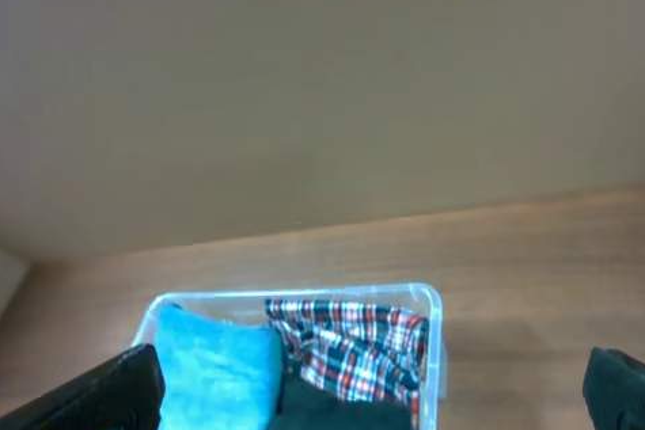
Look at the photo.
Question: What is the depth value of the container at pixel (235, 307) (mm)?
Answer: 543

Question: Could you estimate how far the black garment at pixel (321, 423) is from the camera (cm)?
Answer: 39.4

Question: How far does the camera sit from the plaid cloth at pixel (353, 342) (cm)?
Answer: 46.2

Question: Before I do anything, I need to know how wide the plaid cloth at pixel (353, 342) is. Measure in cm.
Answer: 10.0

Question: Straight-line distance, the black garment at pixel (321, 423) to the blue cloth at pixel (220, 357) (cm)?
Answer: 16.3

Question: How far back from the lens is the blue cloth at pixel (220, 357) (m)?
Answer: 0.493

